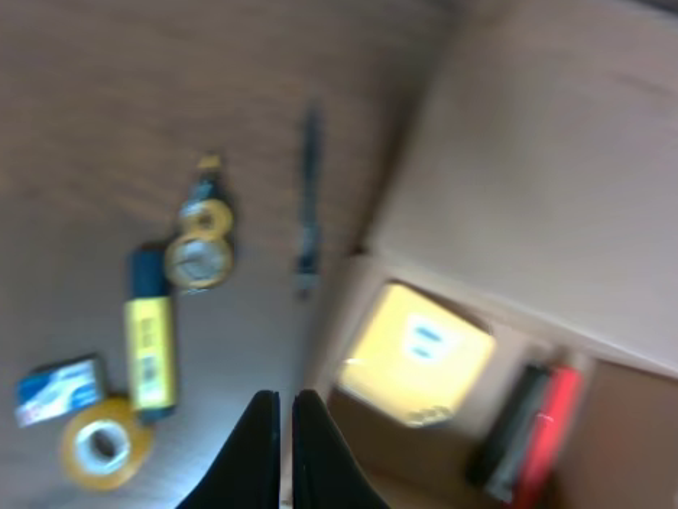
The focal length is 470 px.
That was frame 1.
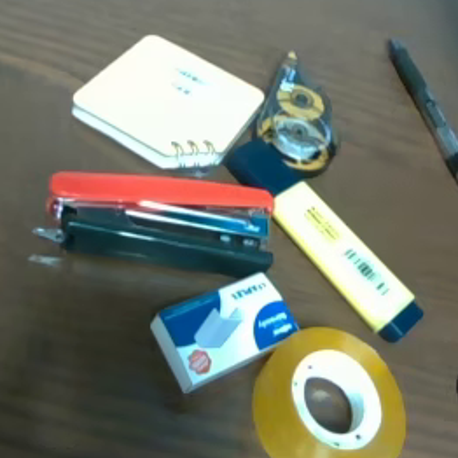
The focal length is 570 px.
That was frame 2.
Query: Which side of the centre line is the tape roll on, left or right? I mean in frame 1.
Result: left
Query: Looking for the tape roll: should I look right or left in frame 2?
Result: right
